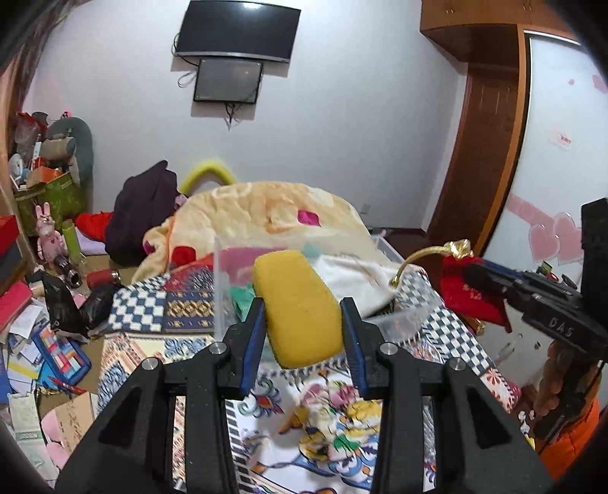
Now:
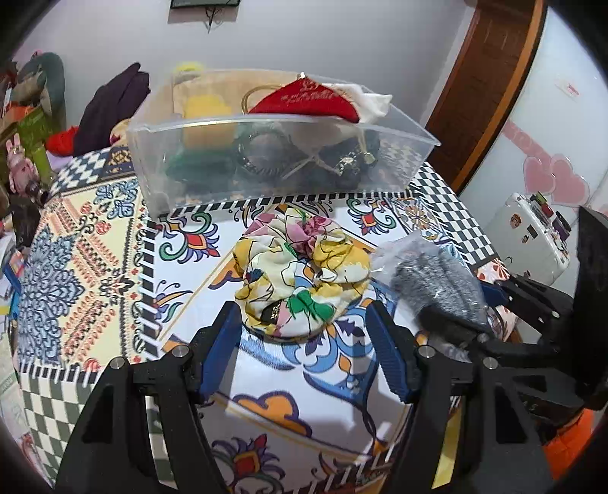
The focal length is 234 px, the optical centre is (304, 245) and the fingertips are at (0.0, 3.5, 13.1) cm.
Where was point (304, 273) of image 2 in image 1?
[340, 420]
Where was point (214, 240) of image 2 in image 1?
[278, 401]
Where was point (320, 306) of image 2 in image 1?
[352, 443]
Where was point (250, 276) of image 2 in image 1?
[309, 429]
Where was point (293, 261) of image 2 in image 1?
[334, 417]
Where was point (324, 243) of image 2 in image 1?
[354, 403]
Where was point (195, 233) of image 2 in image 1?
[263, 396]
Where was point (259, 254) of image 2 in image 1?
[313, 416]
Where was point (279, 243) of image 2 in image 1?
[326, 408]
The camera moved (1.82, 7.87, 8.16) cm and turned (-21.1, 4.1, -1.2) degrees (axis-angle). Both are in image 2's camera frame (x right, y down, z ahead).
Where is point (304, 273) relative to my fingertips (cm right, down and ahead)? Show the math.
Same point in image 1: (340, 420)
Lens distortion: too large to triangulate
Depth ≈ 15.2 cm
Right of the camera = (x - centre x) · depth / focal length = (304 - 304) · 15.2 / 234 = 0.0 cm
Down from the camera = (y - centre y) · depth / focal length = (273 - 245) · 15.2 / 234 = 1.8 cm
From the fingertips = (right, down, depth) - fingertips = (0.0, 1.8, 15.2) - (0.0, 3.5, 13.1) = (0.0, -1.7, 2.1) cm
Is that point where the fingertips would close? no
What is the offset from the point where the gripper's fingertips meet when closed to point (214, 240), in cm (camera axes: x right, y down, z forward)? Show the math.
Same point in image 1: (278, 401)
Lens distortion: too large to triangulate
Depth ≈ 15.3 cm
Right of the camera ≈ -6.2 cm
Down from the camera ≈ -0.3 cm
From the fingertips = (right, down, depth) - fingertips = (-6.2, -0.3, 15.3) - (0.0, 3.5, 13.1) = (-6.2, -3.8, 2.2) cm
Is that point where the fingertips would close? no
